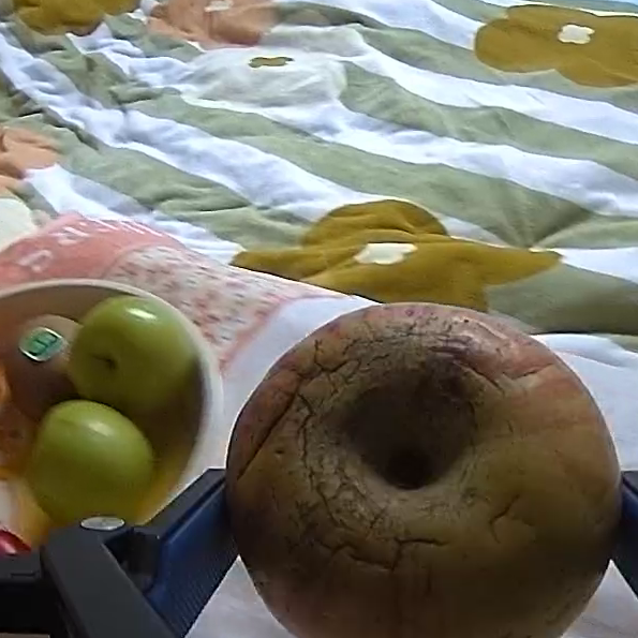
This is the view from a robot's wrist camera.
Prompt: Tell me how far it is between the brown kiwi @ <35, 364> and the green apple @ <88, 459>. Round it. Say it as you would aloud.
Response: eight centimetres

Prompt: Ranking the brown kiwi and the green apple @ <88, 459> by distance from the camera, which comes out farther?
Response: the brown kiwi

